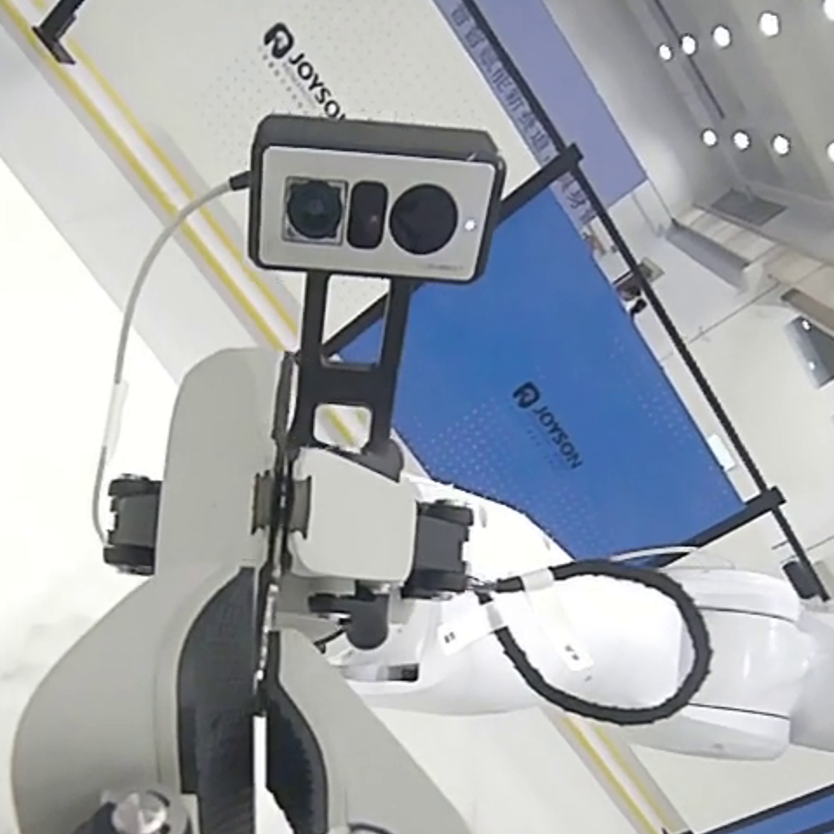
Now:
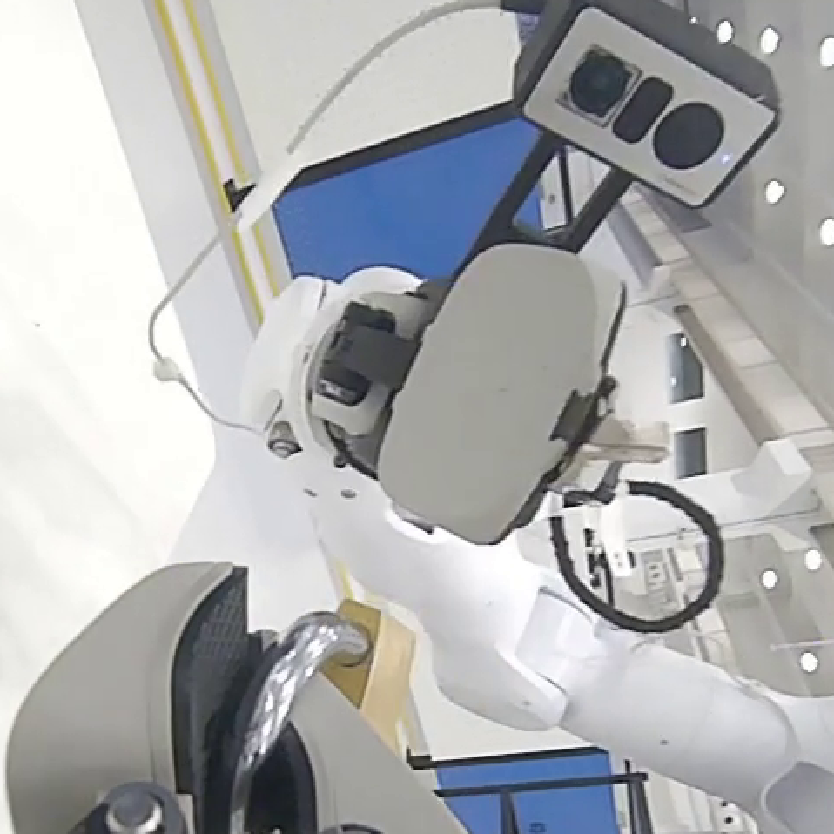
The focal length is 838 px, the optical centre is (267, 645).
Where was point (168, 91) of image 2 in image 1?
[221, 302]
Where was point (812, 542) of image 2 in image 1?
out of view
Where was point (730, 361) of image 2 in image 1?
out of view
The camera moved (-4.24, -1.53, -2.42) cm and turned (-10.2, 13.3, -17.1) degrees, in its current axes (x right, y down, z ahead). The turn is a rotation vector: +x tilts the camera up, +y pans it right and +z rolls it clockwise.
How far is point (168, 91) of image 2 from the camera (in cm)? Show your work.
Match in image 1: (221, 302)
Lens distortion: too large to triangulate
Estimated depth ≈ 270.4 cm
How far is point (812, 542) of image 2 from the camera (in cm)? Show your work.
Match in image 1: out of view, so can't triangulate
Estimated depth ≈ 639.9 cm
